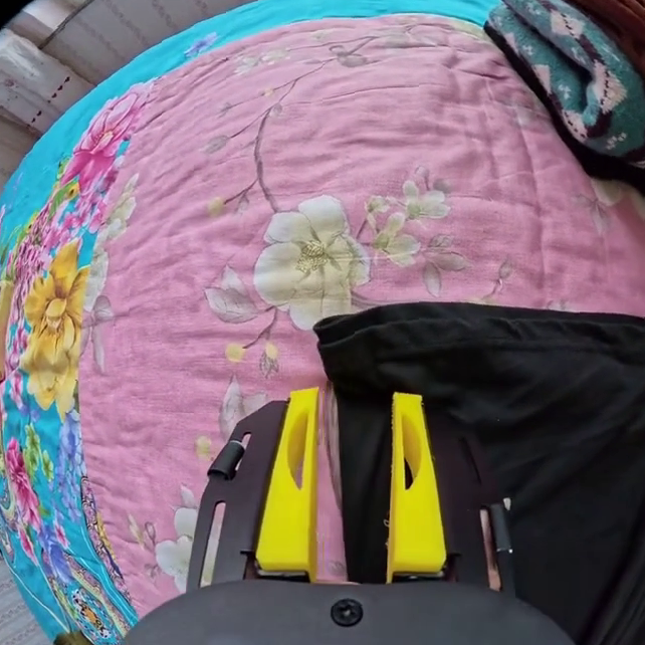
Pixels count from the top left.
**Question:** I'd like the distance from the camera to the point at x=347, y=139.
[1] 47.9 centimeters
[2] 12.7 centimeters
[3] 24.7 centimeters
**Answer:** 3

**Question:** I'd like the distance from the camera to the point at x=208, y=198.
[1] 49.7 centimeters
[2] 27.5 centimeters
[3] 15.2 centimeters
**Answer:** 2

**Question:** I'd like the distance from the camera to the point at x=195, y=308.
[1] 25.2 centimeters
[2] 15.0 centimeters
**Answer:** 1

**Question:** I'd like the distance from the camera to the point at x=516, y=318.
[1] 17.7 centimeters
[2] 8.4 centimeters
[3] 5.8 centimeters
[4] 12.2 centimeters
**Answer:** 1

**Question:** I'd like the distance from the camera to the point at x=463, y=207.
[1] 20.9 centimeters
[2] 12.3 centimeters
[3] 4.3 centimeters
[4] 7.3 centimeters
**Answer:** 1

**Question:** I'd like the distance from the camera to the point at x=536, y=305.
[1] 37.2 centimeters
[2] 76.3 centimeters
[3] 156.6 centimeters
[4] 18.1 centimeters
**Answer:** 4

